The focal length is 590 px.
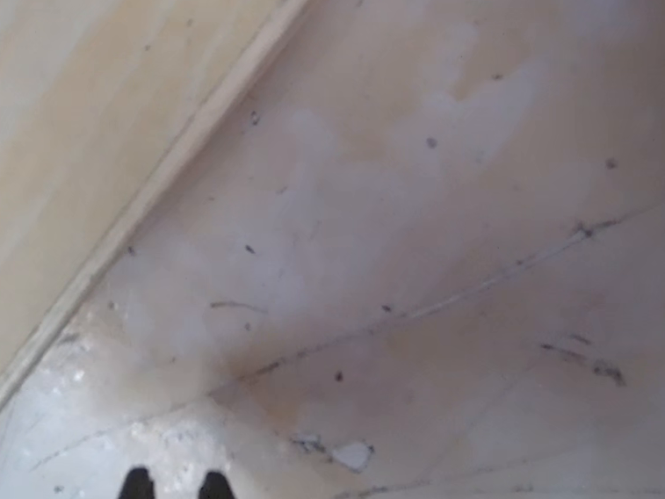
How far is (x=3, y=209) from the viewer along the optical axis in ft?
0.29

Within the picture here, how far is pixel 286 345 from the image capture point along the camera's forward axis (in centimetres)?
11.8

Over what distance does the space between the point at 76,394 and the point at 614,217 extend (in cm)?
10.3

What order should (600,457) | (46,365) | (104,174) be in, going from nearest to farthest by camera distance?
(104,174), (46,365), (600,457)

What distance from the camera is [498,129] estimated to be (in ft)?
0.37

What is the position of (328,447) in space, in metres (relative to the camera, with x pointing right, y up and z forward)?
(-0.002, -0.036, 0.125)

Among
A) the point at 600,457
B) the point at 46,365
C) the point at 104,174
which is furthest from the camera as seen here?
the point at 600,457

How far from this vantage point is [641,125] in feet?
0.39

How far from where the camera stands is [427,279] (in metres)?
0.12

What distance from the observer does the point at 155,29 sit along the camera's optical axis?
0.09m

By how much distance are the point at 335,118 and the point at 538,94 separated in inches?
1.35

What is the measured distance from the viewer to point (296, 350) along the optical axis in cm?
11.8

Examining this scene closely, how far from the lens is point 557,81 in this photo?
113 millimetres

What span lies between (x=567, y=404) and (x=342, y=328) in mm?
43

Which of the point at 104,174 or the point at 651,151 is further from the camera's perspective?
the point at 651,151

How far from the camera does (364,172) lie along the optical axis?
4.38 inches

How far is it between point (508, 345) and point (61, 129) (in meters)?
0.09

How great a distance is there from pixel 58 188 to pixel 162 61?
0.03 metres

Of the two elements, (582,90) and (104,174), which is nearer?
(104,174)

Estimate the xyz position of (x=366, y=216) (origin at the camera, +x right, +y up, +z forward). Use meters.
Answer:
(0.005, 0.006, 0.114)

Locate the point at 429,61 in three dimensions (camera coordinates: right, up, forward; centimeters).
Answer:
(1.6, 3.1, 10.8)
